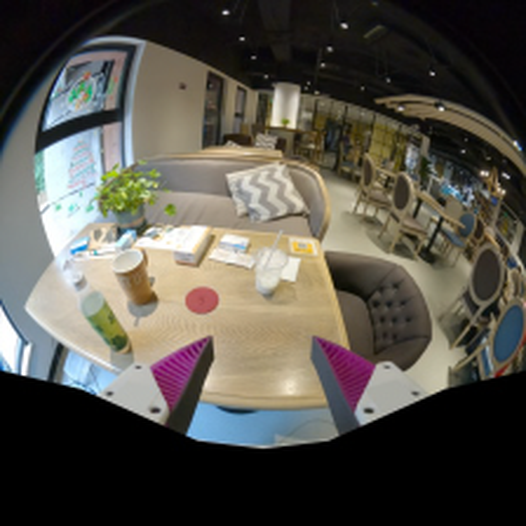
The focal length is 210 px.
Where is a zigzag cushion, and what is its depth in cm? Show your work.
Pixel: (264, 191)
Edge pixels: (246, 207), (292, 187)
Size in the image = sqrt((292 - 246)^2 + (207 - 187)^2) = 50 px
Real size ≈ 34.6 cm
Distance from the camera = focal length * real size / size in the image = 210 * 34.6 / 50 = 145.3 cm
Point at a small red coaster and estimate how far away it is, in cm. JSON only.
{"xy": [203, 299], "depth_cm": 51.8}
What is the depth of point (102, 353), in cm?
32.9
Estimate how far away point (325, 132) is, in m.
4.892
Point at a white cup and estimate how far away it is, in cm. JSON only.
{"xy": [271, 275], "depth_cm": 51.1}
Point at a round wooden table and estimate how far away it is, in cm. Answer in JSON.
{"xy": [235, 318], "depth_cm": 48.5}
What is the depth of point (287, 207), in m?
1.352
